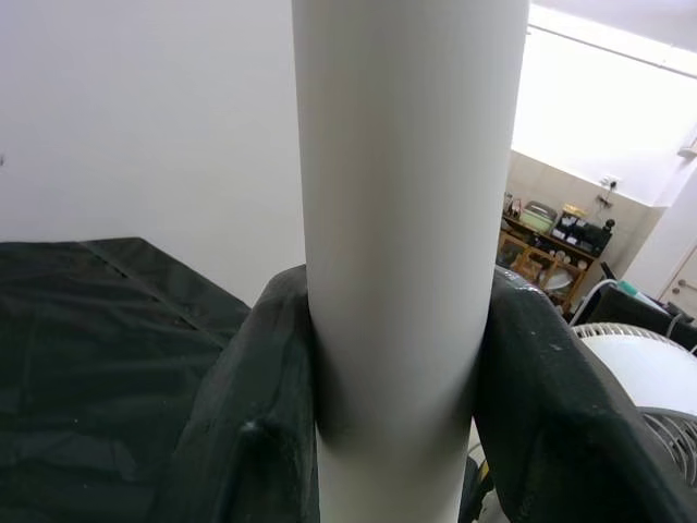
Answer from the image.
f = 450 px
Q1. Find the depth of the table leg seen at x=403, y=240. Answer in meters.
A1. ~0.061 meters

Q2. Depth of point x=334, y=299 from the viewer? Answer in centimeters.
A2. ~6.7 centimeters

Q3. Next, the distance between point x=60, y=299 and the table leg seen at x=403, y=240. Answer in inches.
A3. ~21.9 inches

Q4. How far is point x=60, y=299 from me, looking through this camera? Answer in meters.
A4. ~0.494 meters

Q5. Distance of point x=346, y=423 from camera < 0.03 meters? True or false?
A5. false

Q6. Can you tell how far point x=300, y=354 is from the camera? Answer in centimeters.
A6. ~6.4 centimeters

